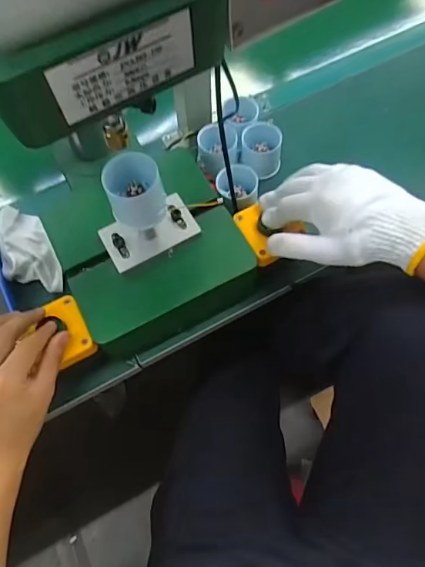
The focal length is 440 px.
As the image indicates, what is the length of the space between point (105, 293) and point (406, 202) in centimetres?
31.7

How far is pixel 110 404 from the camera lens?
1.17 meters

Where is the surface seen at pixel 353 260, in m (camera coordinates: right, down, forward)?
(0.135, -0.022, 0.417)

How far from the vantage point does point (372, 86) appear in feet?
2.17

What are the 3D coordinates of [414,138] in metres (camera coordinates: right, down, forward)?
(0.314, -0.225, 0.678)

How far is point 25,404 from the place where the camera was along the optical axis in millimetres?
399

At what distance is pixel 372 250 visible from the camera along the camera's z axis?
16.31 inches

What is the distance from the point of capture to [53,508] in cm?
107.4

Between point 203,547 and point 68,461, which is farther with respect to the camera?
point 68,461

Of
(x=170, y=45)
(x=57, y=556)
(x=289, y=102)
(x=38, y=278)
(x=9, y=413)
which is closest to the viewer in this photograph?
(x=170, y=45)

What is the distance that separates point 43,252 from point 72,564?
90.2 centimetres

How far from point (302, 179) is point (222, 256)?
116 mm

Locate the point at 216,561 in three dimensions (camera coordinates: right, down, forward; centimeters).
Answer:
(0.5, 32.8, 51.4)

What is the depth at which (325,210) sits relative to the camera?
0.41 metres

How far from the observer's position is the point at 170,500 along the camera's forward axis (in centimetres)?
58.5

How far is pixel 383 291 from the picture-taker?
1.369 feet

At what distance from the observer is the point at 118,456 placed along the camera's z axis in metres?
1.16

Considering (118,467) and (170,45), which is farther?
(118,467)

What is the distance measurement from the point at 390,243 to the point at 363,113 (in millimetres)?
360

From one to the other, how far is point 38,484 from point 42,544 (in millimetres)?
140

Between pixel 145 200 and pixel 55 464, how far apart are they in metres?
0.93

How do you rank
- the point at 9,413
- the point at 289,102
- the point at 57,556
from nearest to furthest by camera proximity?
the point at 9,413, the point at 289,102, the point at 57,556
